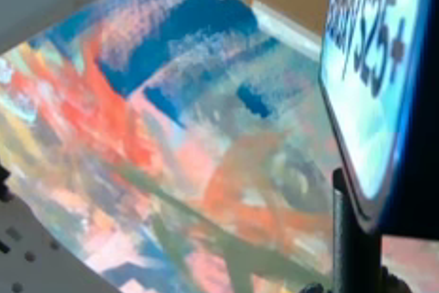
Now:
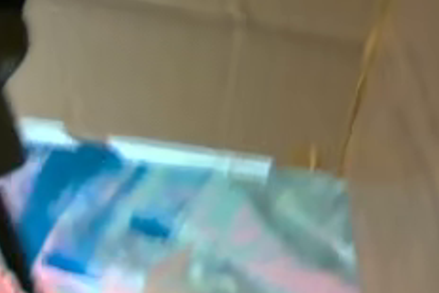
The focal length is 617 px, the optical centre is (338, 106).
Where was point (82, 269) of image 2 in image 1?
[174, 114]
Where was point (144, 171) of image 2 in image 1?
[272, 47]
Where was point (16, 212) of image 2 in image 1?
[140, 36]
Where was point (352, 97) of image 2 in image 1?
out of view
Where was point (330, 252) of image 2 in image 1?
hidden
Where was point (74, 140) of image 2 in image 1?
out of view
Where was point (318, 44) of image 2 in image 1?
out of view
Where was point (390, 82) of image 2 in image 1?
out of view
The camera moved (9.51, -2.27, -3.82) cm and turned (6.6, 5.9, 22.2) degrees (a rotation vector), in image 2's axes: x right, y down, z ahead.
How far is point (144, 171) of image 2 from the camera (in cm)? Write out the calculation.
Match in image 1: (272, 47)
Lens distortion: small
With the camera's turn undone = (272, 47) rotated by (-6.6, -5.9, -22.2) degrees = (204, 158)
Parallax in x = 204 - 144 = 60 px
Pixels from centre = 204 - 338 = -134 px
Depth = (focal length * move right - pixels from centre * move ahead) / parallax = (617 * 9.51 - (-134) * (-3.82)) / 60 = (5867.67 - 511.88) / 60 = 5355.79 / 60 = 89.3 cm
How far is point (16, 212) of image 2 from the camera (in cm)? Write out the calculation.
Match in image 1: (140, 36)
Lens distortion: small
With the camera's turn undone = (140, 36) rotated by (-6.6, -5.9, -22.2) degrees = (70, 200)
Parallax in x = 70 - 16 = 54 px
Pixels from centre = 70 - 338 = -268 px
Depth = (focal length * move right - pixels from centre * move ahead) / parallax = (617 * 9.51 - (-268) * (-3.82)) / 54 = (5867.67 - 1023.76) / 54 = 4843.91 / 54 = 89.7 cm
